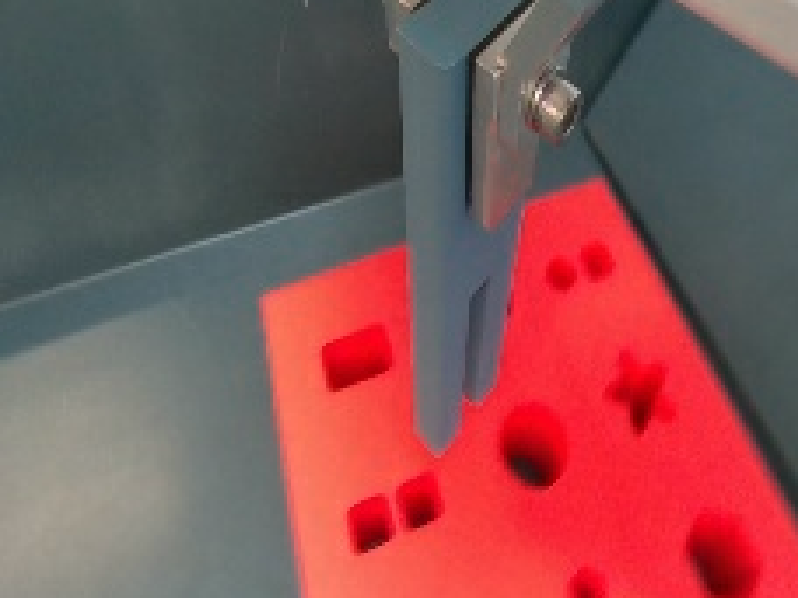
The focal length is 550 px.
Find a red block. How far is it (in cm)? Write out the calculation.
Location: (603, 536)
Edges: (300, 571), (739, 425)
Size in pixels = √((739 − 300)² + (571 − 425)²) = 463 px
True size ≈ 22.9 cm
Distance from the camera = focal length × true size / size in pixels = 550 × 22.9 / 463 = 27.2 cm
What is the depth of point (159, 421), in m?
0.333
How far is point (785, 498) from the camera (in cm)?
32.2
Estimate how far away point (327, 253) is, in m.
0.399
